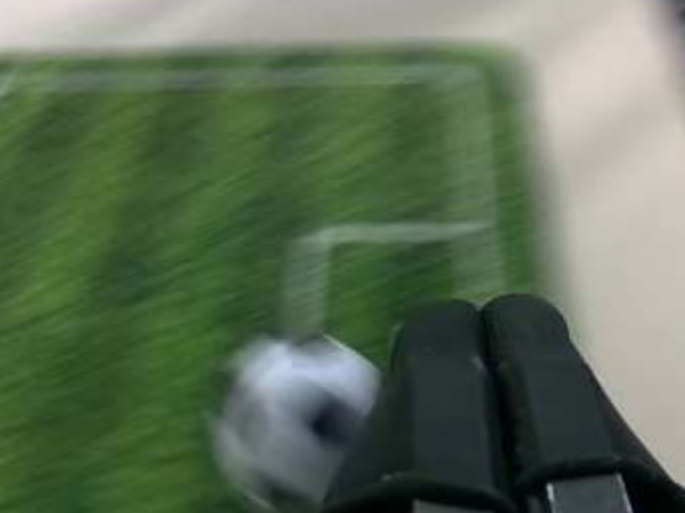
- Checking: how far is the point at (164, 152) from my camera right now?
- 0.172 metres
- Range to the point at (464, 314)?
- 0.097 metres
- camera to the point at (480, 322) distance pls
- 0.096 metres
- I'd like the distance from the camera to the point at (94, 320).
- 0.142 metres
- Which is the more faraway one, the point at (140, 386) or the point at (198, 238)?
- the point at (198, 238)
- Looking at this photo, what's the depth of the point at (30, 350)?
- 0.140 metres
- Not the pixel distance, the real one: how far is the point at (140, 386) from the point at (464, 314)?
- 0.060 metres
